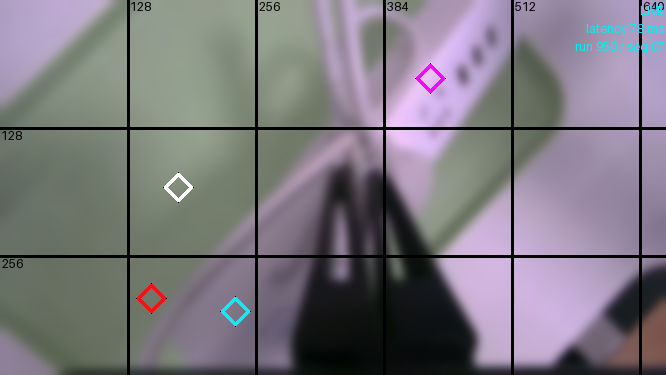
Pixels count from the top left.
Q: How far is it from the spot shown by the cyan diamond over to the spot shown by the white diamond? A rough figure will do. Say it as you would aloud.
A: Ten centimetres
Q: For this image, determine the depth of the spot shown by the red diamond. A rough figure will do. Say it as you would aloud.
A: Twenty-three centimetres
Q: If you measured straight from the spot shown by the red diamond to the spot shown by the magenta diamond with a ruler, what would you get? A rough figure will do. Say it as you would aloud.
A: Twenty-three centimetres
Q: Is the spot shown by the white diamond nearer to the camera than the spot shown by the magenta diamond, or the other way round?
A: The spot shown by the magenta diamond
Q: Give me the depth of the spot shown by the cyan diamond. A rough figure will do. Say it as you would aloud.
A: Seventeen centimetres
